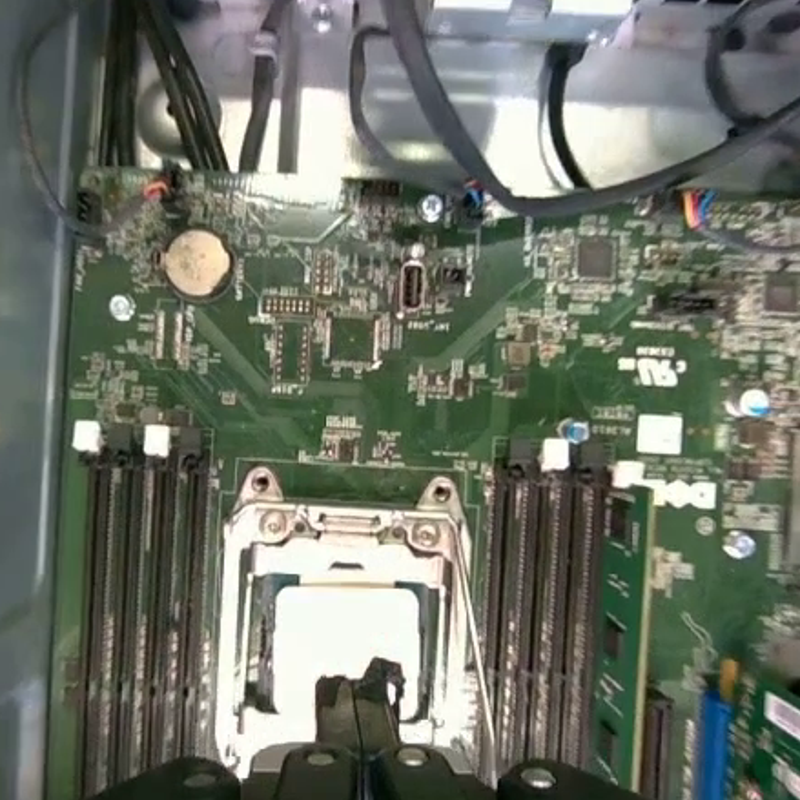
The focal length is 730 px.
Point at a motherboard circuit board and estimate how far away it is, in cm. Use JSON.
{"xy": [609, 376], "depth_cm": 22.5}
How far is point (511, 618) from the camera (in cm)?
22.2
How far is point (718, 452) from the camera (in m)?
0.224
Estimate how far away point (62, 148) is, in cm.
21.9
